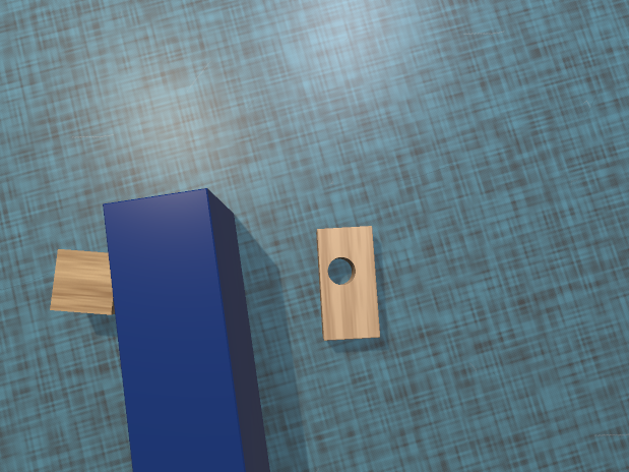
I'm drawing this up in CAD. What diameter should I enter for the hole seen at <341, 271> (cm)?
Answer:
2.2
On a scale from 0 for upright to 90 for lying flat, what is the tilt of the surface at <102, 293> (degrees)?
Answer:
90
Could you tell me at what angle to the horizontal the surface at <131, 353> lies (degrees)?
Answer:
0
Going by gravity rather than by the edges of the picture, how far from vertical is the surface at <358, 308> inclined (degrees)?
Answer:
90
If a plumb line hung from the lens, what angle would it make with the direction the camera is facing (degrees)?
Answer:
6
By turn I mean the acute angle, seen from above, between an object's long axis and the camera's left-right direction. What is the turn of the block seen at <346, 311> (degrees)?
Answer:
87
